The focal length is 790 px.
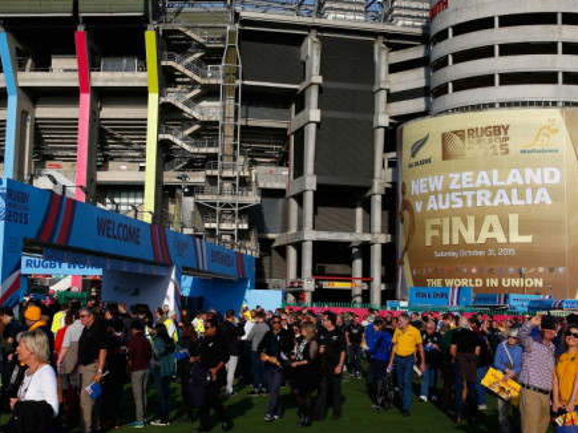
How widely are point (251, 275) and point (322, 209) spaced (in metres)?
19.2

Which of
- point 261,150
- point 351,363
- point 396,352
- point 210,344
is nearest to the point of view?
point 210,344

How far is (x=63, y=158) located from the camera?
62782 millimetres

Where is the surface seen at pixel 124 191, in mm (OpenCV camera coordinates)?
(-13658, -2030, 64593)

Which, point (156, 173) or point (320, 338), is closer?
point (320, 338)

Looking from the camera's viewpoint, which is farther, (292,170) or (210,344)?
(292,170)

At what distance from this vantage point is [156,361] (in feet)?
44.0

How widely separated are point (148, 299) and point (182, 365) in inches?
648

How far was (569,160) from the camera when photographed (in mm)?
54705

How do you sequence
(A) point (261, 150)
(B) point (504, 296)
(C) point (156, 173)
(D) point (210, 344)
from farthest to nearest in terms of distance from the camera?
(A) point (261, 150) > (C) point (156, 173) > (B) point (504, 296) > (D) point (210, 344)

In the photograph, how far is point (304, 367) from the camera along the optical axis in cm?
1385

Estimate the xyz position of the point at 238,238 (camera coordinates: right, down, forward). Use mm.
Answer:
(-4238, 1828, 65913)

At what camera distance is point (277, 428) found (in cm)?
1361

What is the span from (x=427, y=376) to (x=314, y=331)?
17.9 feet

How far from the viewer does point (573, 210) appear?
5411cm

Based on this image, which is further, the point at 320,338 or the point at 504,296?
the point at 504,296

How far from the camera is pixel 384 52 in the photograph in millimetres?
65347

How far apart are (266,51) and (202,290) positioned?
88.0 feet

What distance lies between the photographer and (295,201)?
214 feet

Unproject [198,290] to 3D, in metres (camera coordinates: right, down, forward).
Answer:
(-5.04, 4.10, 43.84)

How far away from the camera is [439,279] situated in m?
56.7

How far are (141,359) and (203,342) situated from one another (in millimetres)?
1066

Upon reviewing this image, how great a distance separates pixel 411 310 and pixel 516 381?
32.6 meters
